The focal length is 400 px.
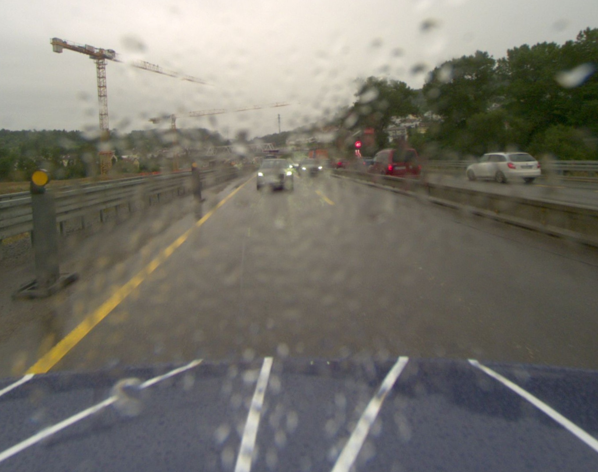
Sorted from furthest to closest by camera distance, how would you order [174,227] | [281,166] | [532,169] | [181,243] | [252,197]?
[281,166], [532,169], [252,197], [174,227], [181,243]

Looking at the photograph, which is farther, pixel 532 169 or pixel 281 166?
pixel 281 166

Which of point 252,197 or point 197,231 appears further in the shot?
point 252,197

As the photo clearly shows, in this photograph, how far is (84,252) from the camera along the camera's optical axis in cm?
753

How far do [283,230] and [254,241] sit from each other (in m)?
1.19

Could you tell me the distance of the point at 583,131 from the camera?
72.4 metres

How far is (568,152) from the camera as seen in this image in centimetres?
7145

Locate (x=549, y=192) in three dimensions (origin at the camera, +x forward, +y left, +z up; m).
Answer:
(15.29, -9.07, 1.69)

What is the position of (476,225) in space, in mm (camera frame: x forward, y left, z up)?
(9214, -3847, 288)

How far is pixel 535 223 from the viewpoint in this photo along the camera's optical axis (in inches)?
304

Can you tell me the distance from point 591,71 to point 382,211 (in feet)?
282

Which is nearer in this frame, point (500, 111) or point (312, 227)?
point (312, 227)

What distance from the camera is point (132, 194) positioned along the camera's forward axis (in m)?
12.0

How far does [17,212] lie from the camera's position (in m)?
6.76

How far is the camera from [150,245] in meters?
7.91

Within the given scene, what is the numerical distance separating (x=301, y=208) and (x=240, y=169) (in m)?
29.0

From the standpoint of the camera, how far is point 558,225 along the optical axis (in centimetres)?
721

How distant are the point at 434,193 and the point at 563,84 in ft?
274

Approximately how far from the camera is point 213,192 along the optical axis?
19.7m

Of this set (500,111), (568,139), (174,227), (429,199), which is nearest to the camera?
(174,227)

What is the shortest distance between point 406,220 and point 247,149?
3885 centimetres

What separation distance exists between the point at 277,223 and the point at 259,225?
0.60m

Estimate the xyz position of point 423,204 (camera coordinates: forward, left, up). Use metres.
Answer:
(12.96, -3.87, 1.07)
